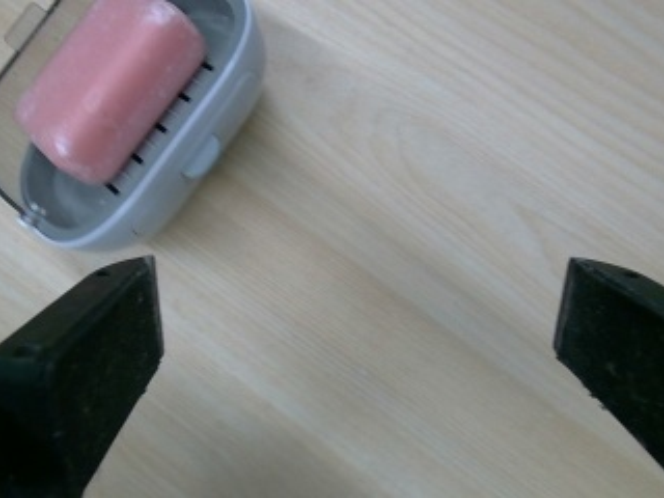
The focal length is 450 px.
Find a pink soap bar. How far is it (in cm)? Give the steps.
Pixel: (113, 88)
Edge pixels: (62, 45), (157, 119)
Apparent size = sqrt((157 - 62)^2 + (119 - 45)^2) = 120 px
Actual size ≈ 4.7 cm
Depth = focal length * actual size / apparent size = 450 * 4.7 / 120 = 17.6 cm
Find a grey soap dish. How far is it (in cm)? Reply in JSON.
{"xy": [223, 98], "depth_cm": 18.9}
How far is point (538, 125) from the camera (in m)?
0.226
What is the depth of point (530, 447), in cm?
22.0
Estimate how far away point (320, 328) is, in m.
0.227
